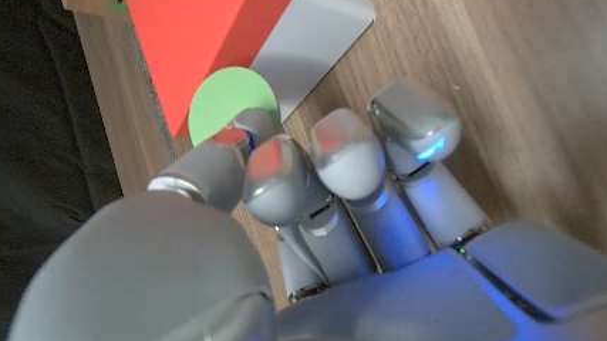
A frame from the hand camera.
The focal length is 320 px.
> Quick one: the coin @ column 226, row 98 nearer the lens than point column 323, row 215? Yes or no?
No.
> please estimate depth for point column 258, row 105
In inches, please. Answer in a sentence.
From where the picture was taken, point column 258, row 105 is about 5.1in away.
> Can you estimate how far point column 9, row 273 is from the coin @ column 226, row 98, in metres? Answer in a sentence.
The 3D distance between the coin @ column 226, row 98 and point column 9, row 273 comes to 0.563m.
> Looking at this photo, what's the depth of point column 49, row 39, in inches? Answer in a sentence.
Measured from the camera, point column 49, row 39 is 25.5in away.
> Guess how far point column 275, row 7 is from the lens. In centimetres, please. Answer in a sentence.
From the lens, point column 275, row 7 is about 14.5cm away.
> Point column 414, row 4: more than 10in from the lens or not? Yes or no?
No.
